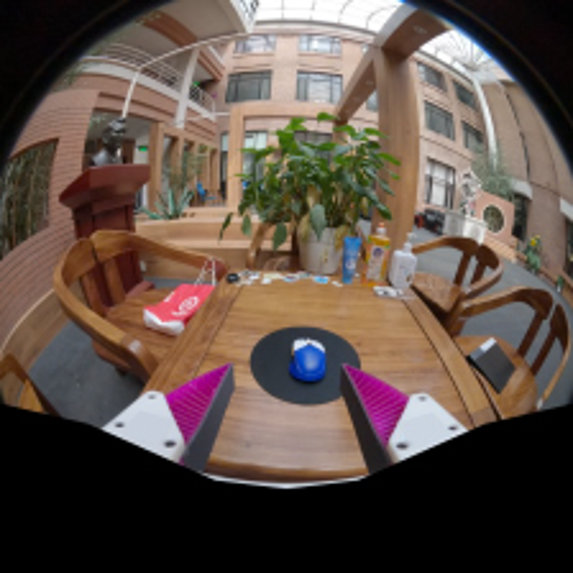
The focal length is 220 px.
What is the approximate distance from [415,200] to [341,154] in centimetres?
105.6

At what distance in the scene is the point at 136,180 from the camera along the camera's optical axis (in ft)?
3.910

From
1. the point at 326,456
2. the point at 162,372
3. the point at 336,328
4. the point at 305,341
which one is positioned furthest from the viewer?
the point at 336,328

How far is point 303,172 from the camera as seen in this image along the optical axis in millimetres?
1014

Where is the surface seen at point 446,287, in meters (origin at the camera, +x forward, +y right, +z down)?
(1.183, 1.038, 0.012)

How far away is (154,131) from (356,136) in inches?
213.59

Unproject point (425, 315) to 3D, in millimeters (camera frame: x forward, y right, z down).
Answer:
(580, 422, 91)

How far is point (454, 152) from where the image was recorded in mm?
4901

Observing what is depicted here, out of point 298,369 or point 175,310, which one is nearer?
point 298,369

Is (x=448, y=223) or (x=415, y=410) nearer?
(x=415, y=410)

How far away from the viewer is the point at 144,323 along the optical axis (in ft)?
2.414

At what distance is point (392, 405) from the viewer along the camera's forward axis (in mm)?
95

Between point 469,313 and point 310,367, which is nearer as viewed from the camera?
point 310,367

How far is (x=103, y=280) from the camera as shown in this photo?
117.1 cm

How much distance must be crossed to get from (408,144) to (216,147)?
7484mm

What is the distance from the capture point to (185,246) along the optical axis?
1.875 m

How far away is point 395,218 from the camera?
1.661 metres

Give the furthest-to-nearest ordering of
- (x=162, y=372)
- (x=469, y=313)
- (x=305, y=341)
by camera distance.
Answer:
(x=469, y=313) → (x=305, y=341) → (x=162, y=372)

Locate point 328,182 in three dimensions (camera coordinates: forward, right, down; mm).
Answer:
(1137, 233, -572)

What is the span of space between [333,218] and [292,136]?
0.511 m

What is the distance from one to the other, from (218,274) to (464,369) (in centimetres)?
95.0

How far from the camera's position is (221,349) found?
43.2 cm

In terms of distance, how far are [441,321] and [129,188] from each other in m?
2.119
